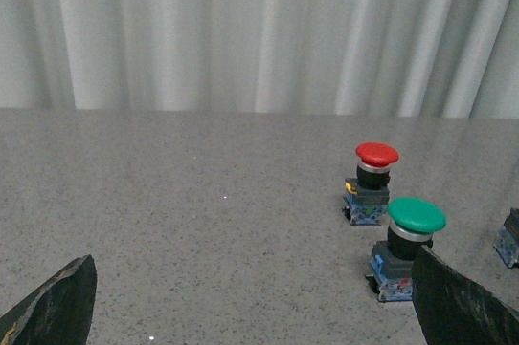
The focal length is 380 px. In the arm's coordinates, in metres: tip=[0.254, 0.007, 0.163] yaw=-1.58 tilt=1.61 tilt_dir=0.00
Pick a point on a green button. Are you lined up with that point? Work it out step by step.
Green button: at (416, 214)
Where the gripper would land if lowered vertically: below the picture
Offset right in the picture ≈ 0.133 m
Offset up in the picture ≈ 0.141 m
Picture right, in the arm's axes = (cos(yaw), sin(yaw)) = (cos(-1.58), sin(-1.58)) = (-0.009, -1.000)
Picture up, in the arm's axes = (-sin(yaw), cos(yaw)) = (1.000, -0.009)
Move = offset right × picture right + offset up × picture up = 0.133 × (-0.009, -1.000) + 0.141 × (1.000, -0.009) = (0.140, -0.134) m
Goal = tip + move = (0.254, 0.007) + (0.140, -0.134) = (0.394, -0.127) m
Distance to move = √(0.140² + (-0.134)²) = 0.194 m
Lined up (within 0.02 m)? 0.194 ≥ 0.02, so no
